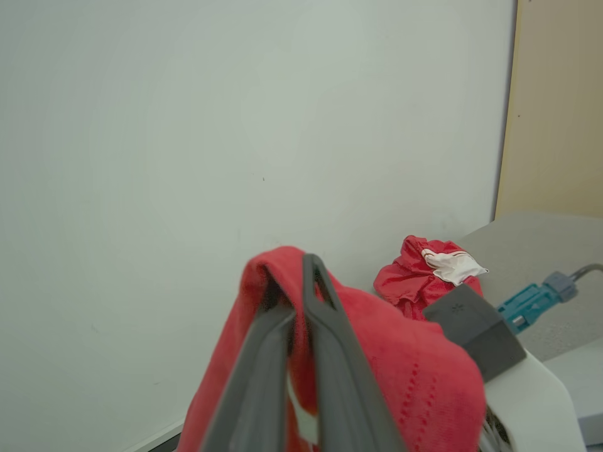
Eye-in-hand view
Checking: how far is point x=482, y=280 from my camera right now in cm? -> 64.9
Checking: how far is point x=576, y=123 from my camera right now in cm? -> 124.4
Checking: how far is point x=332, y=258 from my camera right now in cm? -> 93.3
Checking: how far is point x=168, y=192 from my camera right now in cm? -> 60.7
